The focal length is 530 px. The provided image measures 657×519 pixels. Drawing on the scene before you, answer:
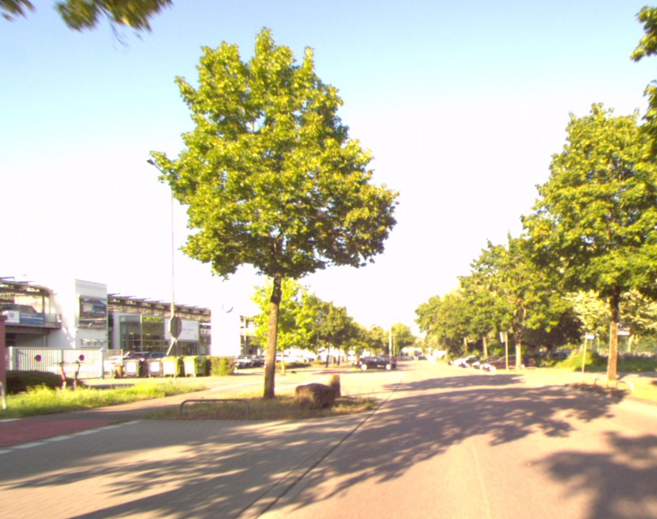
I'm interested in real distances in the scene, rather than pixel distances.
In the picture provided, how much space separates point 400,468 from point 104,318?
59.4 m

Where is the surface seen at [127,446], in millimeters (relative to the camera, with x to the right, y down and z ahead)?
(-3397, 3299, 9703)

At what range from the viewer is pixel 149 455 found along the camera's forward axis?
8886 millimetres

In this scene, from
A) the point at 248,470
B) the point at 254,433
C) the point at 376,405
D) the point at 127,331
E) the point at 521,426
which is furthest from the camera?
the point at 127,331

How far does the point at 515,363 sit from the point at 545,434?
39.7 m

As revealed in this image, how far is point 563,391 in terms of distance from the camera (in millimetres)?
20069

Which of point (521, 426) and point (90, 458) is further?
point (521, 426)

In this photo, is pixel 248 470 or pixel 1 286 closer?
pixel 248 470

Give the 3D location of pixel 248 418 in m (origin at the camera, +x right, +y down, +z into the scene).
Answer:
(-1.87, 3.89, 13.04)

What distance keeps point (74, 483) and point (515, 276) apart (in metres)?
44.0

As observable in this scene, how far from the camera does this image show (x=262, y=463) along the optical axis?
8.00 metres

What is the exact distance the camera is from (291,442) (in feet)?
32.6

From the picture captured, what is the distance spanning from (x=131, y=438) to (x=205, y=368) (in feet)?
88.9

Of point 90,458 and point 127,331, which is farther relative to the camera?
point 127,331

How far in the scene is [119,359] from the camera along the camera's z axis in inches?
1675

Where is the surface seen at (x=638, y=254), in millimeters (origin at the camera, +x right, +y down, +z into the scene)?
(12795, -436, 19921)

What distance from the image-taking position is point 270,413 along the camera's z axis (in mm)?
13721

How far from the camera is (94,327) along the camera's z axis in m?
60.4

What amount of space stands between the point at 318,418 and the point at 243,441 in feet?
10.8

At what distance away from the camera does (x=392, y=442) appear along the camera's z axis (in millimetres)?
9634

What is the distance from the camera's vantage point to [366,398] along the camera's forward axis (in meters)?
19.1

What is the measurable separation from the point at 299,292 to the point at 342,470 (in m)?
32.2

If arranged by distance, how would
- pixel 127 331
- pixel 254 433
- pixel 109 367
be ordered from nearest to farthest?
pixel 254 433, pixel 109 367, pixel 127 331
